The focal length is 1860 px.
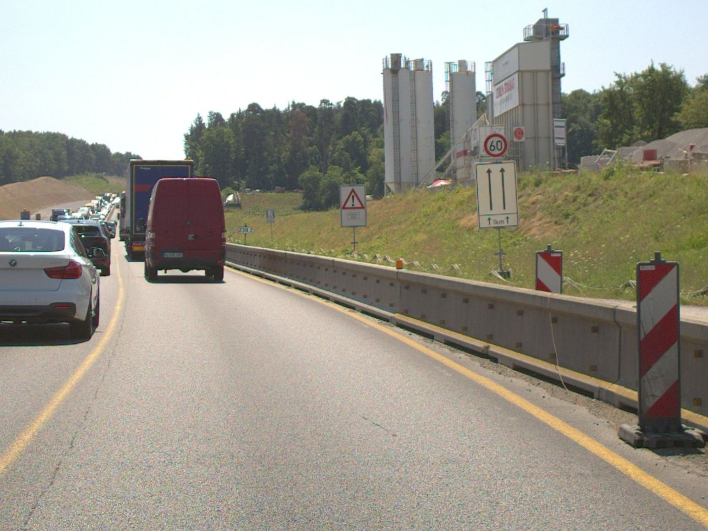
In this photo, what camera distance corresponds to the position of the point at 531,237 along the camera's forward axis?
69.6 meters

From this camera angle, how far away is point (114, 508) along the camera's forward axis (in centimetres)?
982

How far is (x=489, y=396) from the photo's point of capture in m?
16.0

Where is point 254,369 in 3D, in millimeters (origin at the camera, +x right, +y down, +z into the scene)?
(-969, 1007, 18120)

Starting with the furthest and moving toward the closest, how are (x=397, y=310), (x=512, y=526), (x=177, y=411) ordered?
(x=397, y=310)
(x=177, y=411)
(x=512, y=526)

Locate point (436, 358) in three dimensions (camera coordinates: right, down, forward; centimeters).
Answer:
(90, 101, 2035)

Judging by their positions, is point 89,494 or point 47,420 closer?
point 89,494

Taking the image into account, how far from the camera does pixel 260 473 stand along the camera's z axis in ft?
36.7

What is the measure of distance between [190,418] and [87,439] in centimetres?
158

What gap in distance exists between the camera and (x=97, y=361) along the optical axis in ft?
64.4

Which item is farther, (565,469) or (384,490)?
(565,469)

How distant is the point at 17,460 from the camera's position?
11855 mm

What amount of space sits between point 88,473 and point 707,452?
13.0ft

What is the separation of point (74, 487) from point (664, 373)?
163 inches

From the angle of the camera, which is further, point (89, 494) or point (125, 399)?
point (125, 399)

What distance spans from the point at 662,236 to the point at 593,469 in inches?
1820

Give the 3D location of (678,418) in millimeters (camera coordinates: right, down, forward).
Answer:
(2145, 1005, 12381)

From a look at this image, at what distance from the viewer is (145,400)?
1561 centimetres

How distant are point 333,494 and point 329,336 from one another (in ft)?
44.8

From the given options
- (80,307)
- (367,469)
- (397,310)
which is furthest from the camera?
(397,310)

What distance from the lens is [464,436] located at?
43.1 feet

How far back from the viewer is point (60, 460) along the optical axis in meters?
11.7

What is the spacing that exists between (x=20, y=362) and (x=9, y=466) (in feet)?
27.6
